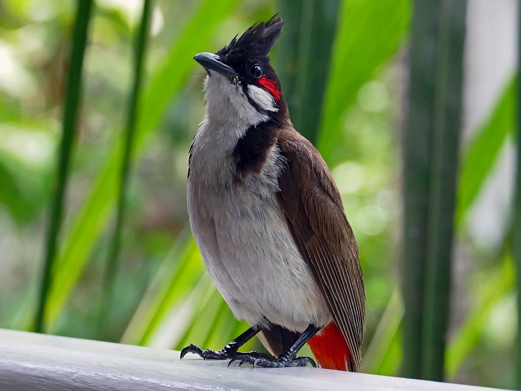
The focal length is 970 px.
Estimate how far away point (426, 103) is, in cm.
34.0
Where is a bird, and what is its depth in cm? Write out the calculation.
Location: (272, 218)
Endpoints: (228, 45), (311, 365)
Size in the image = √((311 - 228)² + (365 - 45)²) = 331 px
True size ≈ 11.6 cm
Depth = focal length · true size / size in the image = 970 · 11.6 / 331 = 34.0 cm
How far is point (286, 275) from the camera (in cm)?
33.7
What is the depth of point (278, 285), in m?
0.335
